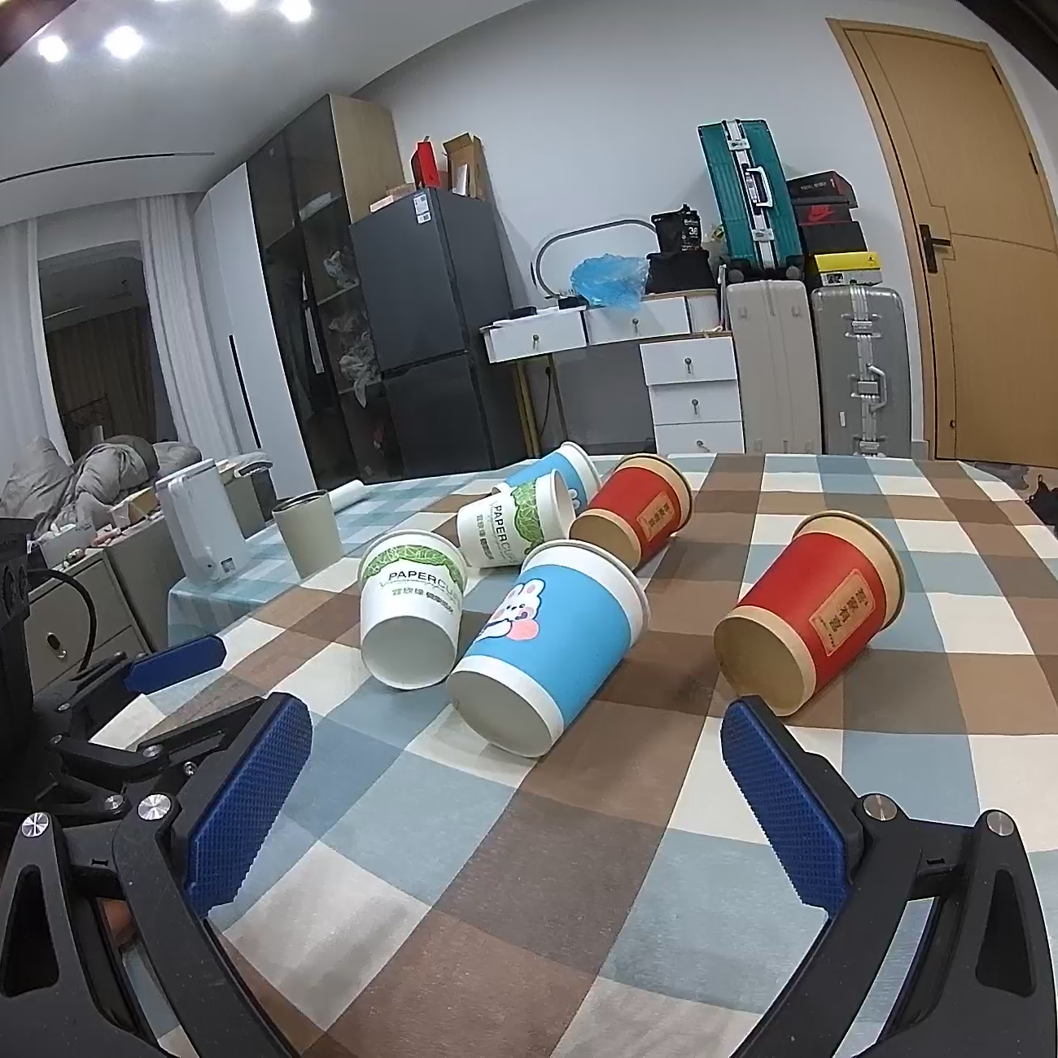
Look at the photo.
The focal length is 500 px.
To end up at the white-and-green cup seen at (411,603), should the red cup seen at (810,609) be nudged left or right? Format: JSON
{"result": "left"}
Does the white-and-green cup seen at (411,603) have a width below 0.14 m? Format: JSON
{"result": true}
Which horizontal direction in the frame leads the red cup seen at (810,609) to the blue rabbit cup seen at (550,642)? Format: JSON
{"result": "left"}
To reach the red cup seen at (810,609), which is stationary, would the white-and-green cup seen at (411,603) move closer to the camera or farther from the camera? Format: JSON
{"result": "closer"}
